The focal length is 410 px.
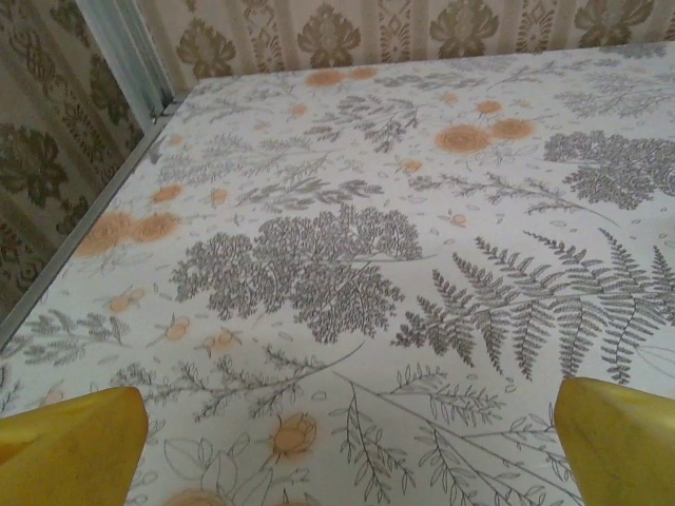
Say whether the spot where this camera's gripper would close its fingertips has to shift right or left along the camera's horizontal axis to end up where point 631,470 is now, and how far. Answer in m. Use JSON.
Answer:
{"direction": "right", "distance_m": 0.049}

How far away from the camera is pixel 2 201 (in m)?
0.322

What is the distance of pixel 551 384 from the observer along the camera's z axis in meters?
0.184

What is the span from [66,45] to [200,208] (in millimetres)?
241

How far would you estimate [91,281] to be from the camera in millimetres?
265

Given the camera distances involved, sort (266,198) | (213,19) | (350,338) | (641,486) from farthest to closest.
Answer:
(213,19), (266,198), (350,338), (641,486)

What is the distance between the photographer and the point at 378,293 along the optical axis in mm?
231

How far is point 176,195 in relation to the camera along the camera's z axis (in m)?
0.320

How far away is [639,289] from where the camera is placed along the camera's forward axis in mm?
212

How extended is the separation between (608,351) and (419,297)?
0.092 m

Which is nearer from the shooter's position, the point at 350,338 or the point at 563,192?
the point at 350,338

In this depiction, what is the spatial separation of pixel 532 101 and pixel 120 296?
354mm

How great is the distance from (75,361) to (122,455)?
17.0cm

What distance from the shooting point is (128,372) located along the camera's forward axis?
215 millimetres

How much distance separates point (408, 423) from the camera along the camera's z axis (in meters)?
0.180

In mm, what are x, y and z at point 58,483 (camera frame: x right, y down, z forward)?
(-48, 39, 69)

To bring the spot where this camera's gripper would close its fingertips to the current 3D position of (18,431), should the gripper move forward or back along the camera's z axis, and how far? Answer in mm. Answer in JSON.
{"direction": "back", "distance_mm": 21}

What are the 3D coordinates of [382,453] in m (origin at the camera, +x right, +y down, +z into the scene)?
(0.017, 0.085, 0.173)

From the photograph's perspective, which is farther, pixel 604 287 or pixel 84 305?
pixel 84 305

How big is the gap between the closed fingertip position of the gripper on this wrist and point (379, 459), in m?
0.095

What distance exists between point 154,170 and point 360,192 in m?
0.184

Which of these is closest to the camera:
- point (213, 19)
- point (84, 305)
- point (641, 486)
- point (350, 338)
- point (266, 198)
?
point (641, 486)

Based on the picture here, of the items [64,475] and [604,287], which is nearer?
[64,475]

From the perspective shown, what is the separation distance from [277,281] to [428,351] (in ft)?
0.319

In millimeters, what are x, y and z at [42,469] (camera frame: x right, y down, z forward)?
(-48, 35, 65)

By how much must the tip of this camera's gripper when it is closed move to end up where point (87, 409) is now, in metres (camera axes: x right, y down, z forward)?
(-0.051, -0.004, -0.014)

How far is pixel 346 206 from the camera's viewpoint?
286mm
